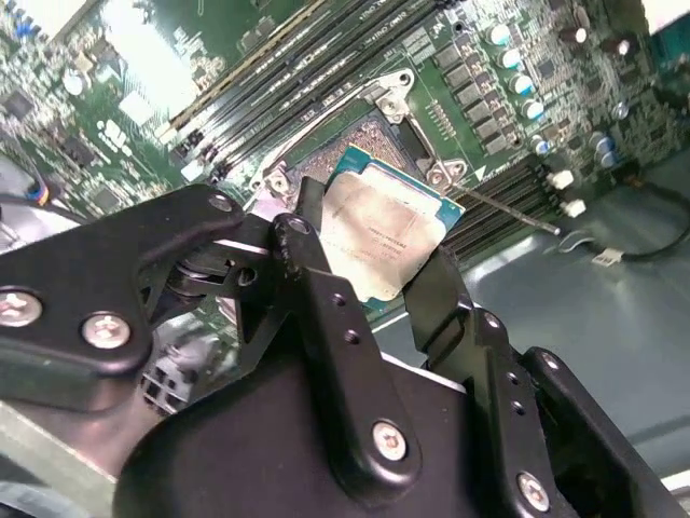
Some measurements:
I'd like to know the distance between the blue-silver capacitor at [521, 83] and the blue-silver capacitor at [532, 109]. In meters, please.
0.015 metres
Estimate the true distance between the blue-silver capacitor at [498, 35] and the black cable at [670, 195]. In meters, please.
0.120 metres
